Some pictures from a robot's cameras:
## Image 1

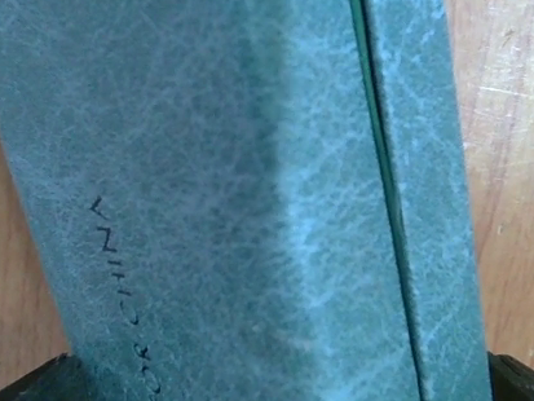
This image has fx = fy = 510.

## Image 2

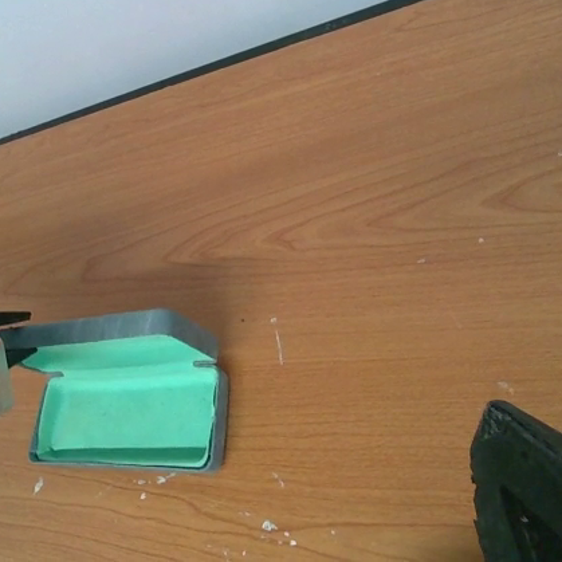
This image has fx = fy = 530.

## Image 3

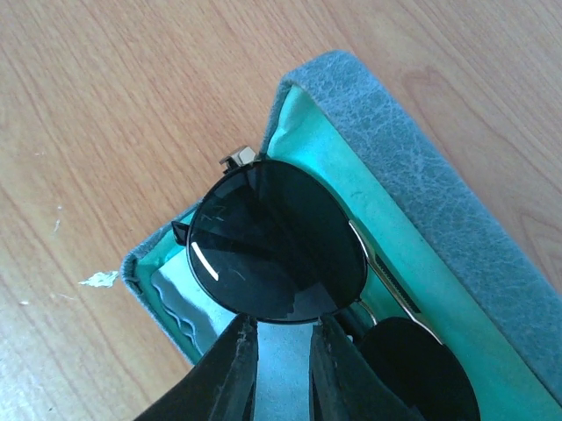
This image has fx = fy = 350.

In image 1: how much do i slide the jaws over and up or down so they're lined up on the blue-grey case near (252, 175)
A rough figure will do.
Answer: left by 0.00 metres, up by 0.05 metres
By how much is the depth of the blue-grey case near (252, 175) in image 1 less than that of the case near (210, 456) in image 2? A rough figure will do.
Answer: 0.27 metres
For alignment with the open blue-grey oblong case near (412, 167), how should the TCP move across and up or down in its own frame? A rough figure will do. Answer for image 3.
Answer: right by 0.03 metres, up by 0.05 metres
